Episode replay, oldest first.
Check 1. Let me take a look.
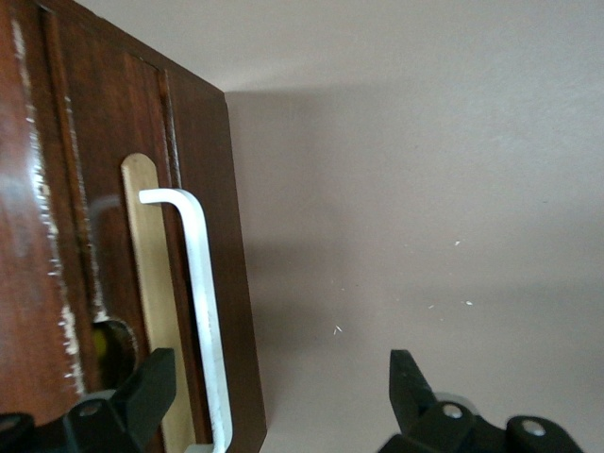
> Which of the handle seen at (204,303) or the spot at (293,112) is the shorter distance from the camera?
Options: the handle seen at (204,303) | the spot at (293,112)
the handle seen at (204,303)
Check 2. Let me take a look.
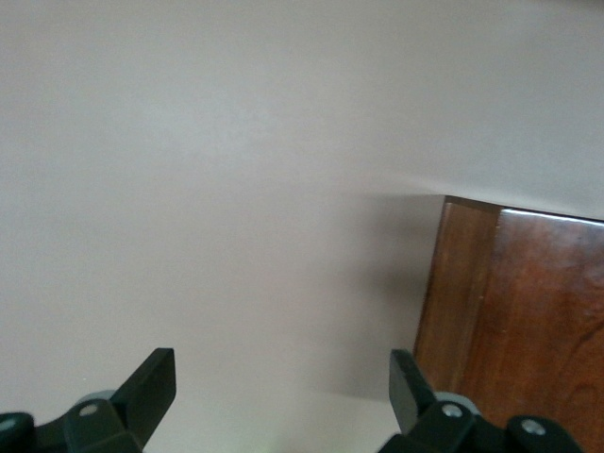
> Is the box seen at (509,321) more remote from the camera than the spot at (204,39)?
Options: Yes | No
No
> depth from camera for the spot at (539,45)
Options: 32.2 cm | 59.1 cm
59.1 cm
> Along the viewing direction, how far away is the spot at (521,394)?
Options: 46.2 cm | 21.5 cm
46.2 cm
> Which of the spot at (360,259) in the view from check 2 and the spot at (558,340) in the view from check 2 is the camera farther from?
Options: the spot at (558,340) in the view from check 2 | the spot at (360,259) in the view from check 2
the spot at (360,259) in the view from check 2
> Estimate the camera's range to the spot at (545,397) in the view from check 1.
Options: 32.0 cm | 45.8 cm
32.0 cm
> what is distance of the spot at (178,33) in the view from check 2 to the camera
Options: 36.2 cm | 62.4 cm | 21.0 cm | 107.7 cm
62.4 cm
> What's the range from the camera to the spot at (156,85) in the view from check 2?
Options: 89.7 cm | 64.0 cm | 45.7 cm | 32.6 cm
64.0 cm
